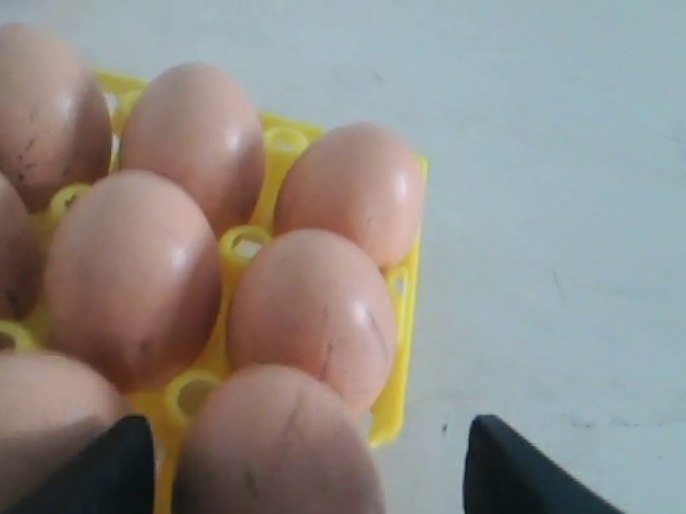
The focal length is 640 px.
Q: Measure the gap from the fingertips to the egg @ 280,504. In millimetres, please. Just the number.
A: 15
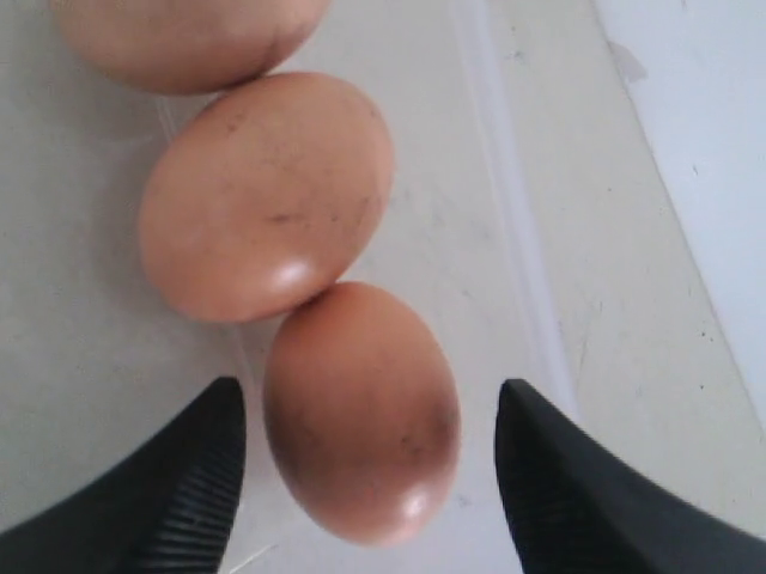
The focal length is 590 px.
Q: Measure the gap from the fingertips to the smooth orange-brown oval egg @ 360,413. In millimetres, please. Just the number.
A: 14
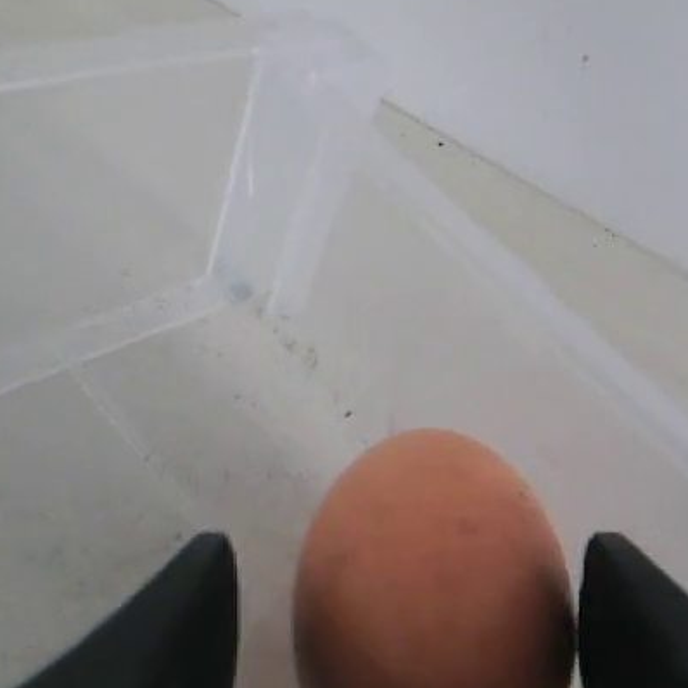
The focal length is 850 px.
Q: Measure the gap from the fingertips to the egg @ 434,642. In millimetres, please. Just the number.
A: 10
